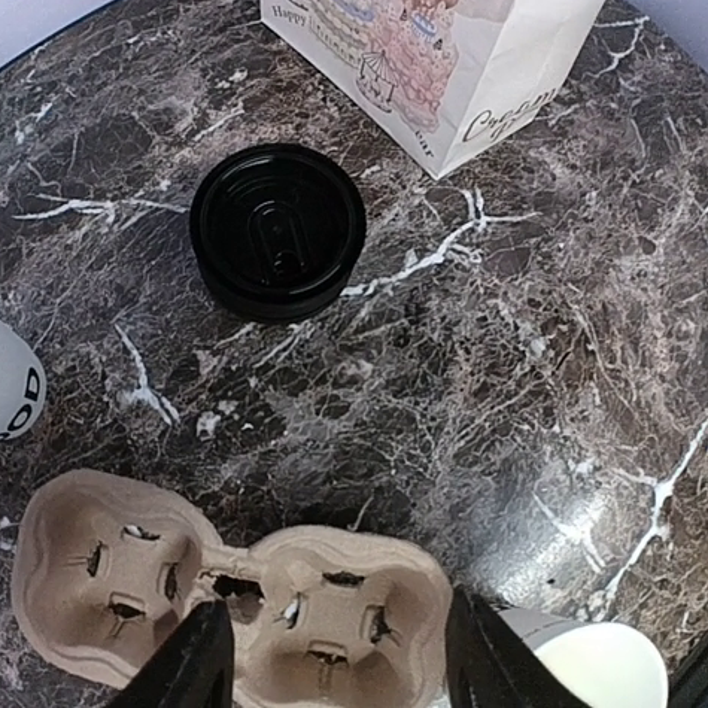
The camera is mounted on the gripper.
Side to side, the width of the black lid is about 87 millimeters.
The scene depth at the cup located at (611, 667) is 151 millimeters.
The image puts the black lid at a depth of 263 millimeters.
The distance from the camera to the paper bag is 244 millimeters.
The paper bag located at (452, 70) and the black lid located at (276, 216) sit about 126 millimeters from each other.
